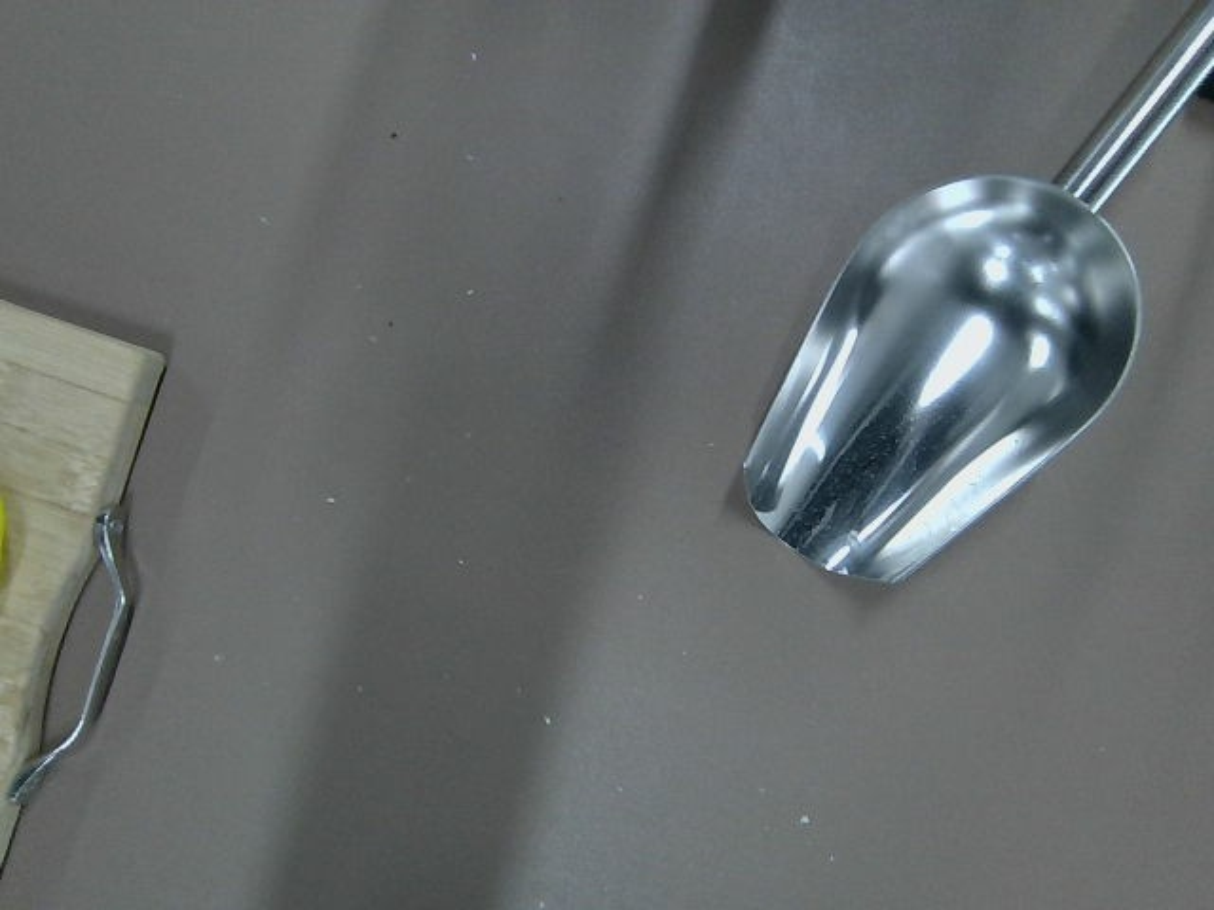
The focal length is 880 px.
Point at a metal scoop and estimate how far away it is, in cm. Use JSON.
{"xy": [949, 378], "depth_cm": 30.3}
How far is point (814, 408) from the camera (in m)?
0.313
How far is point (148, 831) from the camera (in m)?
0.336
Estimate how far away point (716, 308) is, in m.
0.334
